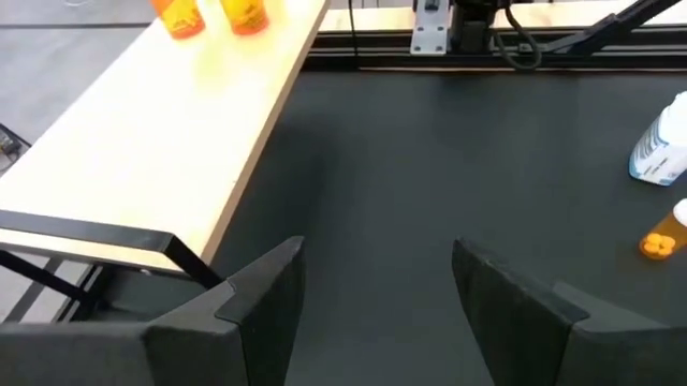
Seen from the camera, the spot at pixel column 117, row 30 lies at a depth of 107.1 in.
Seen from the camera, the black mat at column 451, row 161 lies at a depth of 15.8 in.
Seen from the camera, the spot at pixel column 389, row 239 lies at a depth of 13.9 in.
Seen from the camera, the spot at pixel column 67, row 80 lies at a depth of 93.2 in.
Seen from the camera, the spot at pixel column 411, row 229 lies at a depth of 14.0 in.
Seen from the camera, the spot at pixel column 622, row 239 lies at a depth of 12.6 in.
